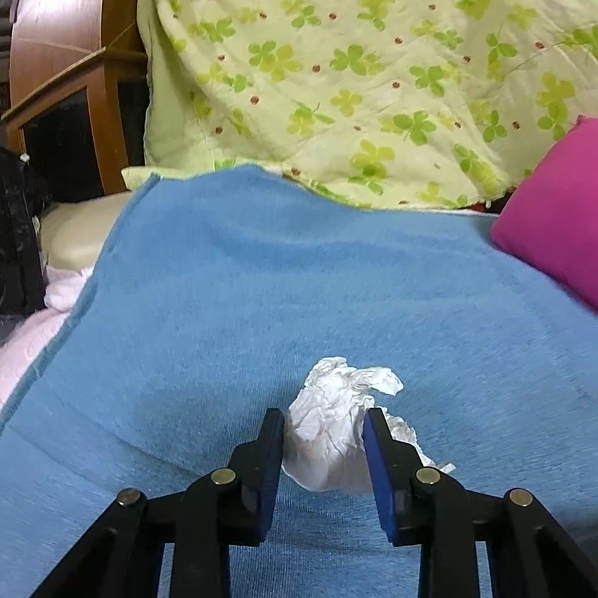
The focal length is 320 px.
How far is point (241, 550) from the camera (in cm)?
13.1
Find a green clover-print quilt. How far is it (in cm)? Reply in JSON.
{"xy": [407, 96], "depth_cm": 57.1}
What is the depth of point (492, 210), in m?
0.624
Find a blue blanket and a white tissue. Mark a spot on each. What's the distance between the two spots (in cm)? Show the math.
Blue blanket: pixel (225, 282), depth ≈ 32.3 cm
White tissue: pixel (325, 455), depth ≈ 10.8 cm
Gap in the image plane ≈ 14.5 cm
Depth gap = 32.3 - 10.8 = 21.5 cm
Total distance = √(gap in the image plane² + depth gap²) = √(14.5² + 21.5²) = 25.9 cm
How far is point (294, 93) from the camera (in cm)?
55.5
